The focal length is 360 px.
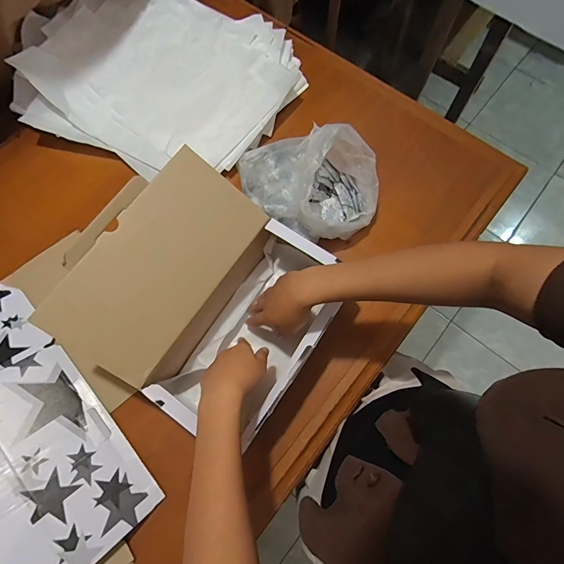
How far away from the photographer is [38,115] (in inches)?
24.71

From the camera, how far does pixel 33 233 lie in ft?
2.005

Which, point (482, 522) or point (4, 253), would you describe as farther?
point (4, 253)

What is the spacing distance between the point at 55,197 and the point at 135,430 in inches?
16.75

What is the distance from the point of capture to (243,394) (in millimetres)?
367

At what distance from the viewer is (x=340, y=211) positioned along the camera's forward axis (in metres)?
0.570

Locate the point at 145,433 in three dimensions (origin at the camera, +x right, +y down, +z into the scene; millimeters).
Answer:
(-198, 220, 516)

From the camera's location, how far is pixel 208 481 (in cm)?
31.1

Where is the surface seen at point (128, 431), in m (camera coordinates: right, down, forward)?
(-0.221, 0.215, 0.512)

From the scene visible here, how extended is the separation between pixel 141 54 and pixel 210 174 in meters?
0.399

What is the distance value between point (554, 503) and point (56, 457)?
0.536 metres

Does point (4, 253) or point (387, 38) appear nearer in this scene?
point (4, 253)

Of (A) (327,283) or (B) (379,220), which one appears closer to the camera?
(A) (327,283)

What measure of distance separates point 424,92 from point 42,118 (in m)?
1.474

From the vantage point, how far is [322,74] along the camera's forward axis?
0.677m

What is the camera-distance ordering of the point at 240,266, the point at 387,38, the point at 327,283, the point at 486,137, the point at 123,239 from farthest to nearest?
1. the point at 486,137
2. the point at 387,38
3. the point at 240,266
4. the point at 123,239
5. the point at 327,283

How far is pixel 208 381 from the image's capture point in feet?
1.209

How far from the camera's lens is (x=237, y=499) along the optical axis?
0.307 metres

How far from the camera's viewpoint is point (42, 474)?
456 mm

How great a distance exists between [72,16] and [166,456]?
79.4cm

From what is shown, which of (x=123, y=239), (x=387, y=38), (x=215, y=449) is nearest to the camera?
(x=215, y=449)

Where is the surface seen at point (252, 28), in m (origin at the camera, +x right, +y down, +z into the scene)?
(-0.056, -0.481, 0.678)

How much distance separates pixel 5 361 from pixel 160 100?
1.642 ft
